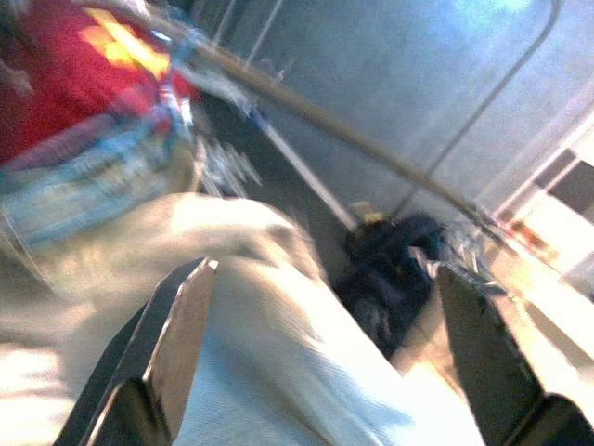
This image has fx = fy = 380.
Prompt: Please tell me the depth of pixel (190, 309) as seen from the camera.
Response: It's roughly 88 mm from the lens.

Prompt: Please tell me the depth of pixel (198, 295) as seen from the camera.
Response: It's roughly 94 mm from the lens.

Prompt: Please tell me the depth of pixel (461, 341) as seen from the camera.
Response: It's roughly 92 mm from the lens.

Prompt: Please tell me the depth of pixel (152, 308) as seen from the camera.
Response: It's roughly 80 mm from the lens.

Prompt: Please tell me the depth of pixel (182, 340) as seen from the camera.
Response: It's roughly 81 mm from the lens.

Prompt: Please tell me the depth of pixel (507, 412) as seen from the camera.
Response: It's roughly 72 mm from the lens.

